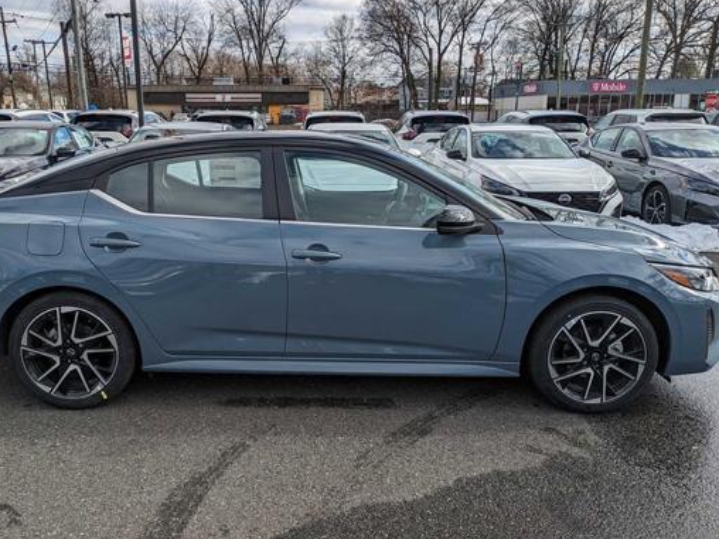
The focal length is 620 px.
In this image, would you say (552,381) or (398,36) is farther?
(398,36)

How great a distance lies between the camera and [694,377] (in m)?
4.20

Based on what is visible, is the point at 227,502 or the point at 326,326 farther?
the point at 326,326

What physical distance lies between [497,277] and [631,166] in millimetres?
7441

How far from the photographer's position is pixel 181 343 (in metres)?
3.43

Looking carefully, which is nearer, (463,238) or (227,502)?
(227,502)

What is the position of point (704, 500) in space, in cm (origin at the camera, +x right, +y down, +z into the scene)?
(154, 103, 287)

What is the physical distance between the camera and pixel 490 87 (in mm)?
77025

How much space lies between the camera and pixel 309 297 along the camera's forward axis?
335 cm

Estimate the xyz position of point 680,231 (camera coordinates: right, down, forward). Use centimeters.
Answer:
(424, -51, 841)

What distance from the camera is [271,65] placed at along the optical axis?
71.9m

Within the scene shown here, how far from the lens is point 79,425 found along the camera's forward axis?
3.32m

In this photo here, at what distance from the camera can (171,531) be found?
2510mm

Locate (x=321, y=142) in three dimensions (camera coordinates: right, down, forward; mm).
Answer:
(-217, -730, 3509)

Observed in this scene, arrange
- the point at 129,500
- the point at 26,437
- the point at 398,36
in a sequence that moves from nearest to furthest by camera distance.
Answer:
the point at 129,500
the point at 26,437
the point at 398,36

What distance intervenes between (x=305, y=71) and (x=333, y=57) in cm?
525

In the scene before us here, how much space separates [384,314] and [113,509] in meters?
1.62

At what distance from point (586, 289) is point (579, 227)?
37cm

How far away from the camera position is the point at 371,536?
2.54 meters

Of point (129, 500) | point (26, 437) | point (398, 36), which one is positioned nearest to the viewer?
point (129, 500)

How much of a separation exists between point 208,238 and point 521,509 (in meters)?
2.03

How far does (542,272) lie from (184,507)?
7.06ft

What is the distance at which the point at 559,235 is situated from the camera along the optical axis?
11.5 ft
